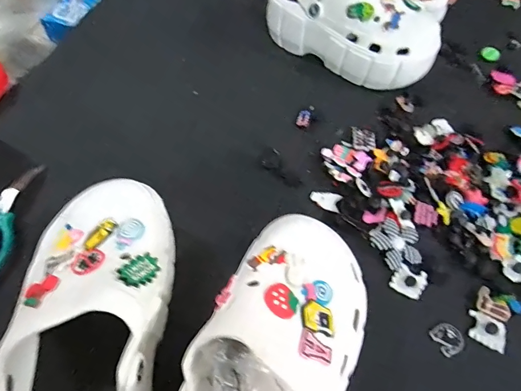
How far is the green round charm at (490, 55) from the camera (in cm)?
57.0
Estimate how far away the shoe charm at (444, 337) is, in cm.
34.4
